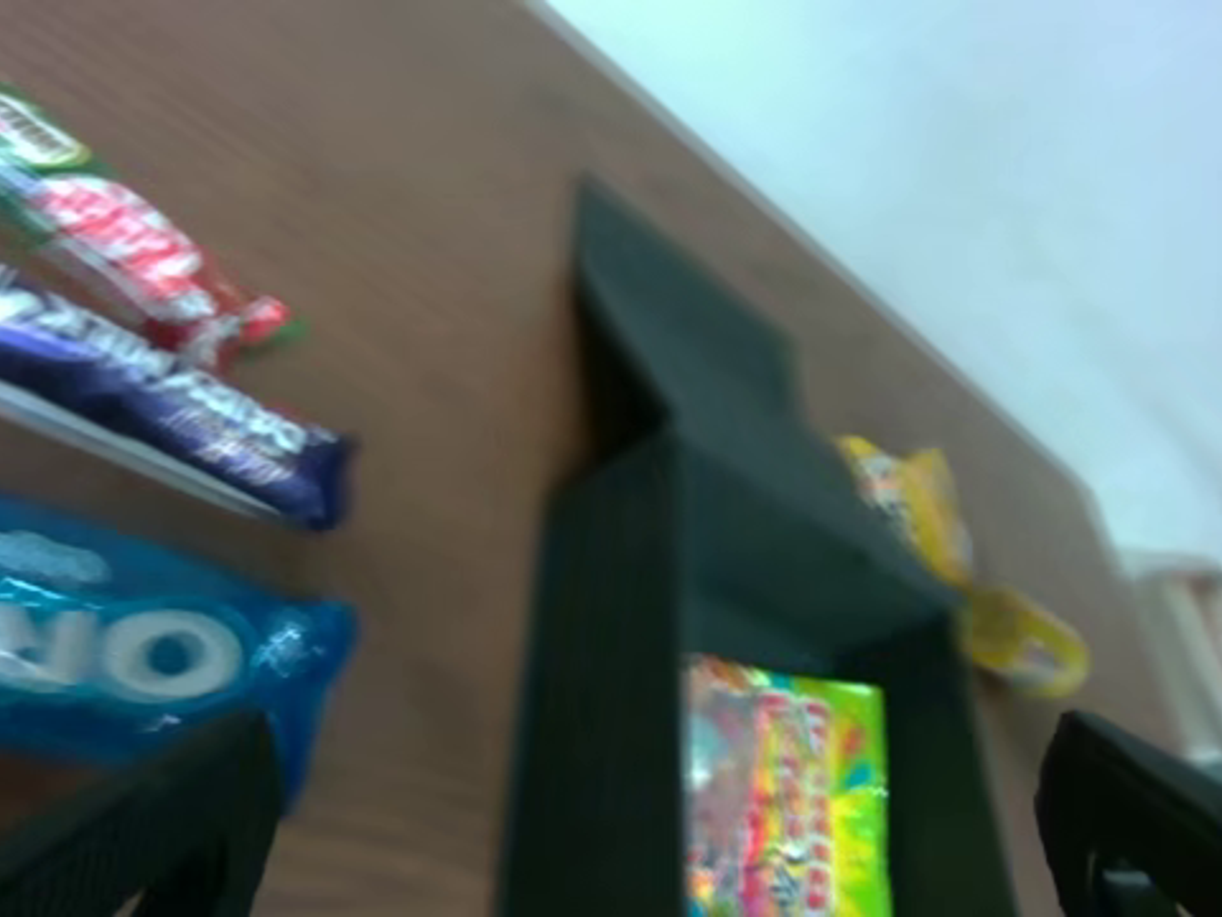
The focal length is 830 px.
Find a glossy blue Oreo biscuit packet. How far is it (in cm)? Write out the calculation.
Location: (39, 635)
Edge pixels: (28, 750), (97, 529)
Apparent span = sqrt((97 - 28)^2 + (750 - 529)^2) = 232 px
Real span ≈ 5.0 cm
Depth = focal length * real span / apparent span = 830 * 5.0 / 232 = 17.9 cm
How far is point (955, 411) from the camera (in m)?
0.794
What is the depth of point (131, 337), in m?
0.222
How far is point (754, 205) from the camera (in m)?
0.657
